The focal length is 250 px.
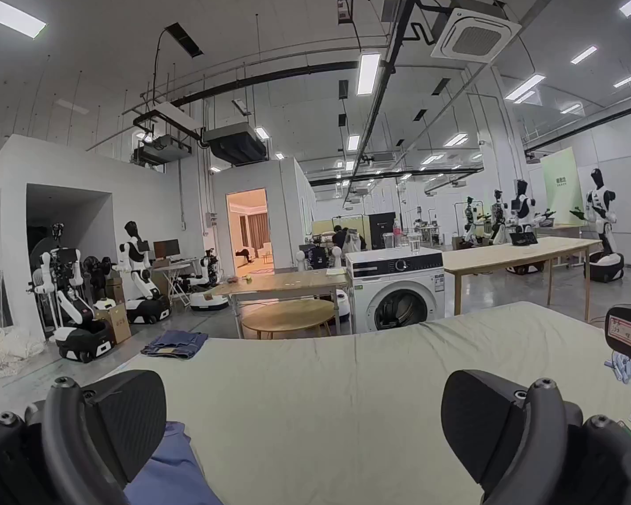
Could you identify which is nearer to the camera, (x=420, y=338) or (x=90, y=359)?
(x=420, y=338)

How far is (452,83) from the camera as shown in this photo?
5812 millimetres

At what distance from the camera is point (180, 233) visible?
5.784 meters

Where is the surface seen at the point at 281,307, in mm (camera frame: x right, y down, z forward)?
(-298, 478, 2151)

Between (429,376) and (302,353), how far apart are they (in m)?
0.503

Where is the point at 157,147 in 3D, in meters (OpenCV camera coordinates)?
(-3.447, -2.317, 4.494)

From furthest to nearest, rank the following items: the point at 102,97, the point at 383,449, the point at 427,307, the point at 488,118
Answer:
the point at 488,118 > the point at 102,97 > the point at 427,307 > the point at 383,449

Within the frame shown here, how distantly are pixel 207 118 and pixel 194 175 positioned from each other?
1595mm

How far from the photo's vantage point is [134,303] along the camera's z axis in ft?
9.892

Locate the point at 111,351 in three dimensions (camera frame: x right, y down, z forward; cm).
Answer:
(-227.1, 112.9, 206.3)

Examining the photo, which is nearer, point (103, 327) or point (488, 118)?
point (103, 327)

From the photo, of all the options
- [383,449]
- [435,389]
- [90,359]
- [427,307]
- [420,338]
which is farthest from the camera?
[90,359]

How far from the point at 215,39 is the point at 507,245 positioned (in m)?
5.856

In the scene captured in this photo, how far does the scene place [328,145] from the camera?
7.637m

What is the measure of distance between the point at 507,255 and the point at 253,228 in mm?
6156

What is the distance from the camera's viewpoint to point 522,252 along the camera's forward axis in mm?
1522

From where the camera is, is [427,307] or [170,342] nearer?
[170,342]

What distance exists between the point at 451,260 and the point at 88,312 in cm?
349.1

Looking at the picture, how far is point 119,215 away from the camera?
3.931 metres

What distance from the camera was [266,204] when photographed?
6.442 meters

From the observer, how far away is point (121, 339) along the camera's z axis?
2337 mm

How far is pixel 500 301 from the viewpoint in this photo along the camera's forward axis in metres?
2.619

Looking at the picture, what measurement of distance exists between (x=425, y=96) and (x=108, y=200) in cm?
919.8
